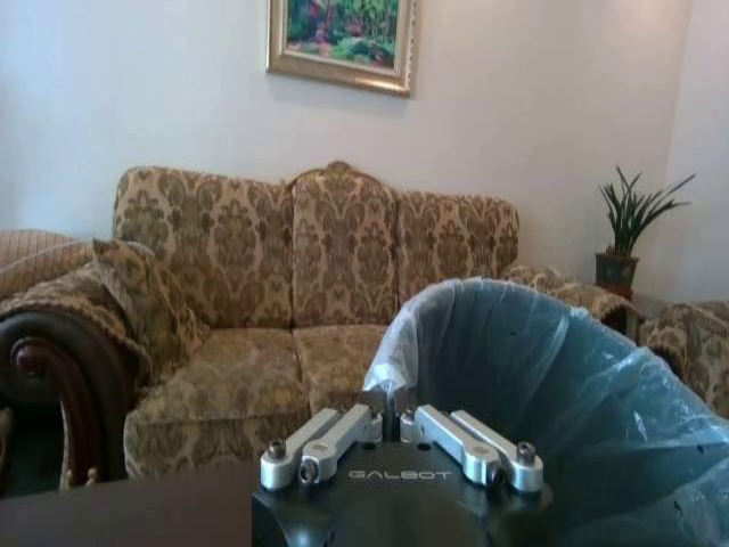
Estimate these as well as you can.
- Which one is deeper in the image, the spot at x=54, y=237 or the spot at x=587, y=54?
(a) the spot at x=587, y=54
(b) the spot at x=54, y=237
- a
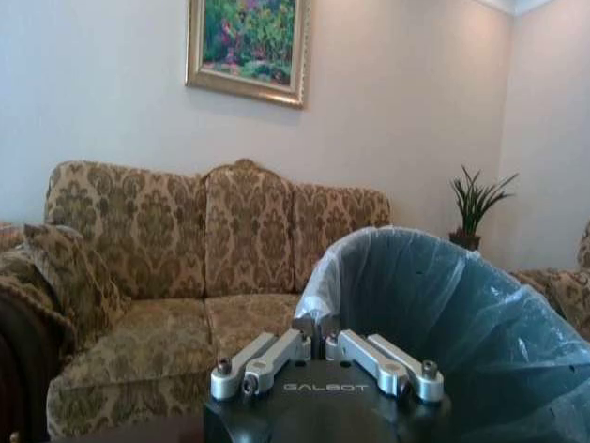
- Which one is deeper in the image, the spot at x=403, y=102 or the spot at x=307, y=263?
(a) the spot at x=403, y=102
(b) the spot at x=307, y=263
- a
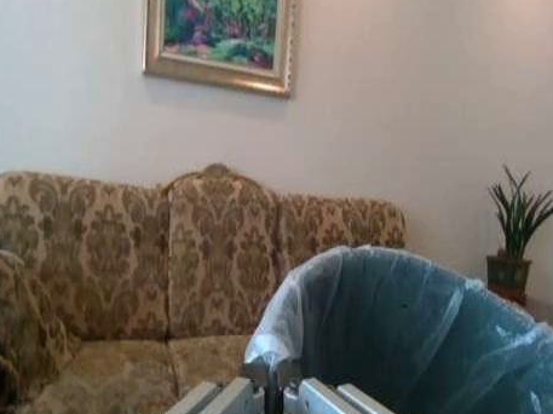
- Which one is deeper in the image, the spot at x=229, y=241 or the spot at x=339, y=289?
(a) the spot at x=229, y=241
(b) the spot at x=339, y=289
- a
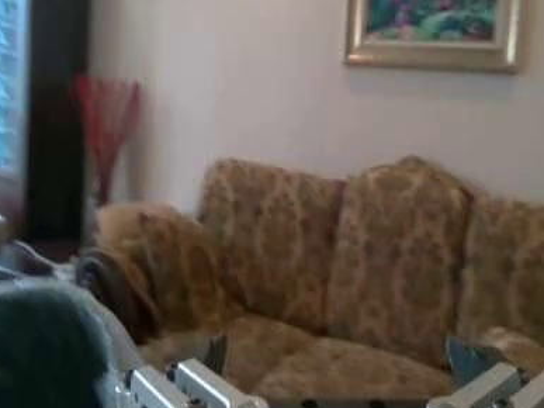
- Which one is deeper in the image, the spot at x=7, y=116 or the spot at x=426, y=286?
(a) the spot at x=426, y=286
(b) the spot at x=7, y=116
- b
